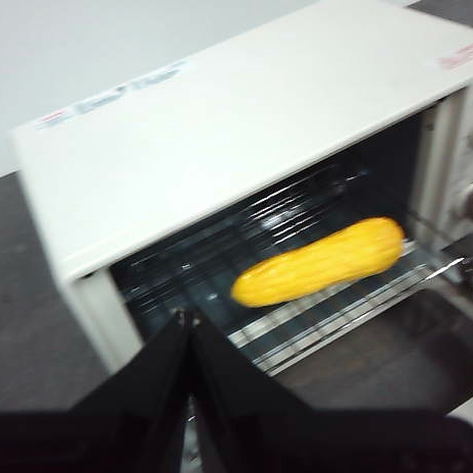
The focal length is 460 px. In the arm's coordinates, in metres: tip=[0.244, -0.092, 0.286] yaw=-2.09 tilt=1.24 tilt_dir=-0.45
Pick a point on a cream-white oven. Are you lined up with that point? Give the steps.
Cream-white oven: pixel (263, 105)
Going straight down, the gripper lands at: (234, 458)
Gap right in the picture ≈ 0.044 m
Gap up in the picture ≈ 0.246 m
Picture right, in the arm's axes = (cos(yaw), sin(yaw)) = (cos(-2.09), sin(-2.09)) = (-0.496, -0.868)
Picture up, in the arm's axes = (-sin(yaw), cos(yaw)) = (0.868, -0.496)
Move = gap right × picture right + gap up × picture up = 0.044 × (-0.496, -0.868) + 0.246 × (0.868, -0.496) = (0.192, -0.160) m
Goal = tip + move = (0.244, -0.092) + (0.192, -0.160) = (0.436, -0.252) m
Length of the move = √(0.192² + (-0.160)²) = 0.250 m
Lined up (within 0.02 m)? 0.250 ≥ 0.02, so no
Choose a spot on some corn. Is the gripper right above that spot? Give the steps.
Corn: pixel (319, 261)
Going straight down, the gripper lands at: (234, 458)
Gap right in the picture ≈ 0.064 m
Gap up in the picture ≈ 0.172 m
Picture right, in the arm's axes = (cos(yaw), sin(yaw)) = (cos(-2.09), sin(-2.09)) = (-0.496, -0.868)
Picture up, in the arm's axes = (-sin(yaw), cos(yaw)) = (0.868, -0.496)
Move = gap right × picture right + gap up × picture up = 0.064 × (-0.496, -0.868) + 0.172 × (0.868, -0.496) = (0.118, -0.141) m
Goal = tip + move = (0.244, -0.092) + (0.118, -0.141) = (0.362, -0.233) m
Length of the move = √(0.118² + (-0.141)²) = 0.184 m
Lined up (within 0.02 m)? 0.184 ≥ 0.02, so no
